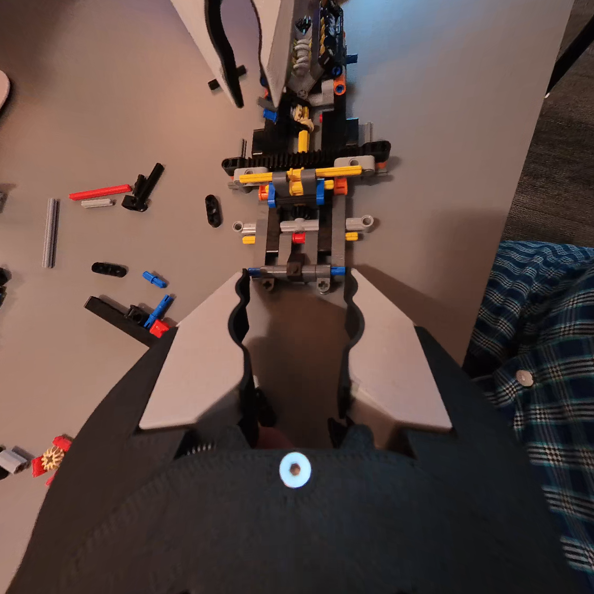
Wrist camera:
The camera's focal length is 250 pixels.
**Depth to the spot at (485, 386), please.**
About 180 millimeters.

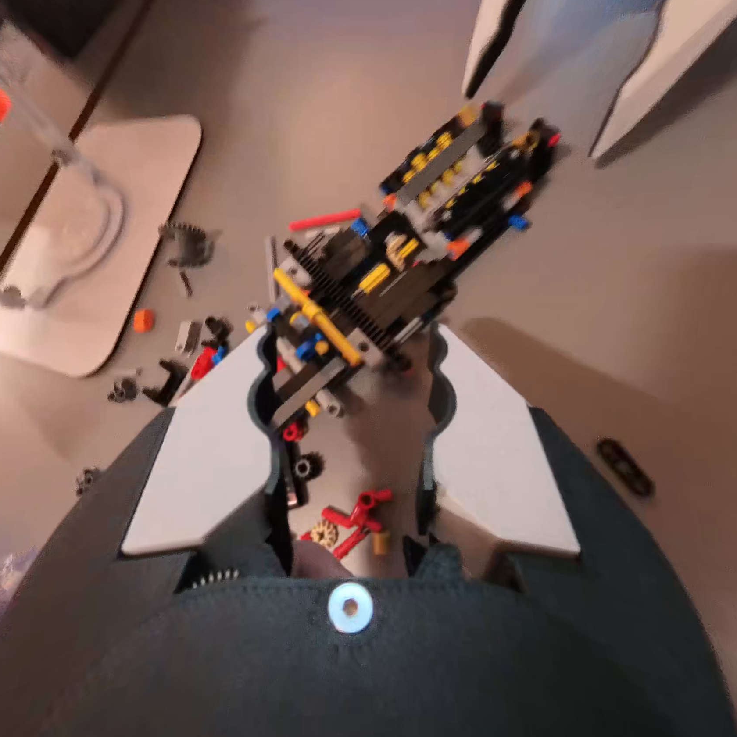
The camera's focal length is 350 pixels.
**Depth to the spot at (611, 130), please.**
About 154 millimeters.

